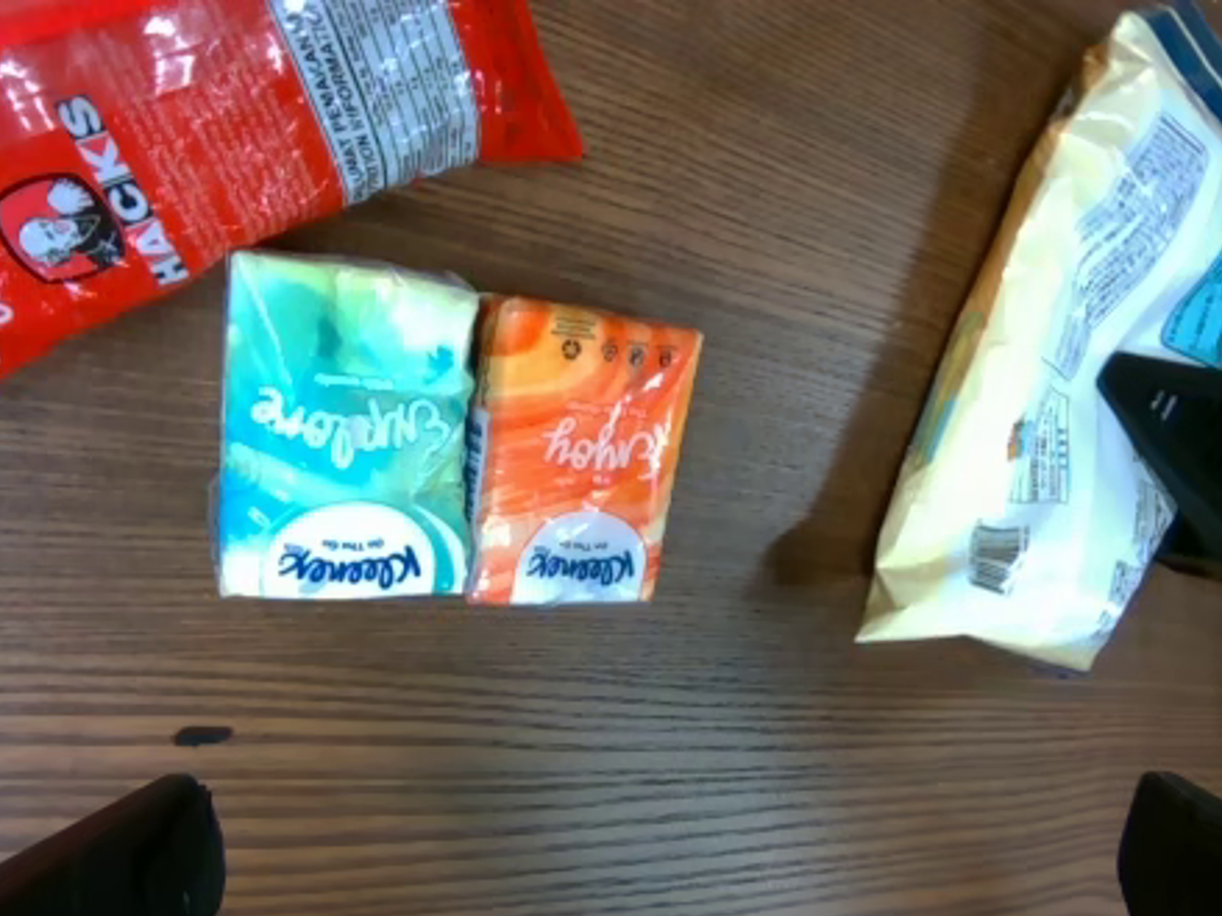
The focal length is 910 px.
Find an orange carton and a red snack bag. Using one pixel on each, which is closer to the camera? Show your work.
Orange carton: at (588, 374), depth ~ 21.4 cm
Red snack bag: at (48, 148), depth ~ 14.7 cm
Compare the depths: 14.7 < 21.4
Closer to the camera: red snack bag
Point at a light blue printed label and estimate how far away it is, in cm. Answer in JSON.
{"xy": [1212, 310], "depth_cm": 32.0}
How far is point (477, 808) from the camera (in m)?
0.272
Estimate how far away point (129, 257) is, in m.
0.159
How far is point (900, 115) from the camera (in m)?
0.267
